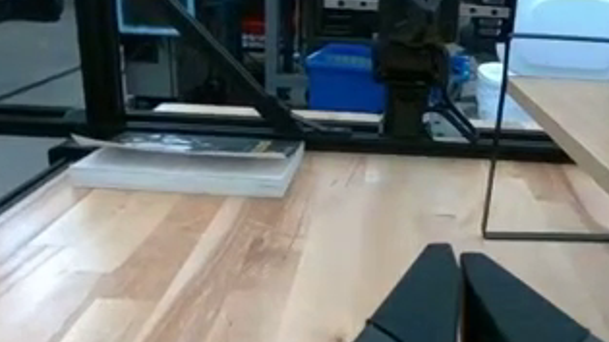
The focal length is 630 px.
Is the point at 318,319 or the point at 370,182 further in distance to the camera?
the point at 370,182

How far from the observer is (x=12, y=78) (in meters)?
4.165

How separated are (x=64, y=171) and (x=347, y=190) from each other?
298mm

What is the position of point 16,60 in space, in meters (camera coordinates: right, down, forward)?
(-1.948, -0.757, 4.628)

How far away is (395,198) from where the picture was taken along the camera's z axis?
2.060 feet

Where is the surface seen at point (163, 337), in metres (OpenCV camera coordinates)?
(-0.088, 0.106, 0.415)

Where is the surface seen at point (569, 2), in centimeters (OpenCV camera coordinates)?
(76.3, -48.7, 171.1)

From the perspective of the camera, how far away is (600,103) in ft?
1.324

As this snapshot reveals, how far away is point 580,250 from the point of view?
515 mm

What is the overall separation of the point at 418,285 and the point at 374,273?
0.406 meters

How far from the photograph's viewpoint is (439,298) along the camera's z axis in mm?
82

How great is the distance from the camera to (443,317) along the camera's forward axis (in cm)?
7.5

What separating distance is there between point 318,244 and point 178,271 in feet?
0.374

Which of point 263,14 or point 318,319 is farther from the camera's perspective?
point 263,14

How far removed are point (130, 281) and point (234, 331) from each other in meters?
0.105

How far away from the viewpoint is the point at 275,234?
55.1 centimetres

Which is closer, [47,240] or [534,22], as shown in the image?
[47,240]

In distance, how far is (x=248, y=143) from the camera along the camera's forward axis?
2.401 feet

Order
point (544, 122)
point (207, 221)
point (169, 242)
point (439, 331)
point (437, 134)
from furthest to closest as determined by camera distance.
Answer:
point (437, 134) > point (207, 221) > point (169, 242) > point (544, 122) > point (439, 331)

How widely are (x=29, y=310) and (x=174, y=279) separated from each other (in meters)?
0.095

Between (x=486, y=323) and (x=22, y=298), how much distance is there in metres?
0.444

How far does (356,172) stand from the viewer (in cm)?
69.3

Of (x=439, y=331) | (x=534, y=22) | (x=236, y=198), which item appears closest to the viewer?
(x=439, y=331)
